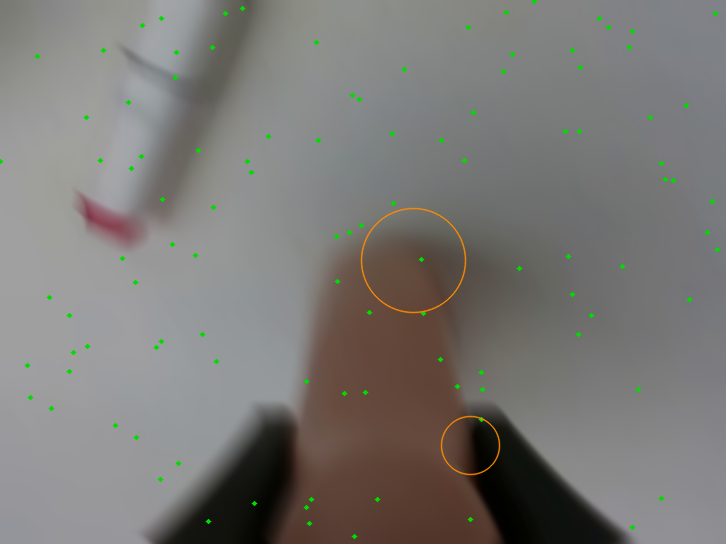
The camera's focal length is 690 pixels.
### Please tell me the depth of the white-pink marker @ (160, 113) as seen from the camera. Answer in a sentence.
The distance from the camera to the white-pink marker @ (160, 113) is 14cm.

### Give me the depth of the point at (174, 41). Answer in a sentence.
The z-distance from the camera to the point at (174, 41) is 13cm.

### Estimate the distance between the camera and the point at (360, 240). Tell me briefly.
The depth at the point at (360, 240) is 16cm.

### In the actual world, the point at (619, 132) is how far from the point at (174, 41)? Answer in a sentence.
A straight line from the point at (619, 132) to the point at (174, 41) would be 9cm long.

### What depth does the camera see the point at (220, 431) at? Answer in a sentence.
The distance from the camera to the point at (220, 431) comes out to 18cm.

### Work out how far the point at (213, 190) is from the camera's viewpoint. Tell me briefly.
Measured from the camera, the point at (213, 190) is 15cm away.

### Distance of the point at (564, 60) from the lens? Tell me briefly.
The camera is separated from the point at (564, 60) by 14cm.

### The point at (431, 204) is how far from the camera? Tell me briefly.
The camera is separated from the point at (431, 204) by 15cm.

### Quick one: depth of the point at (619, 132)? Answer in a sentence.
Judging by eye, the point at (619, 132) is 14cm from the camera.

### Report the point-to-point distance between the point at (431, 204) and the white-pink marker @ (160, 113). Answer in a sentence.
Going straight from the point at (431, 204) to the white-pink marker @ (160, 113) covers 6cm.

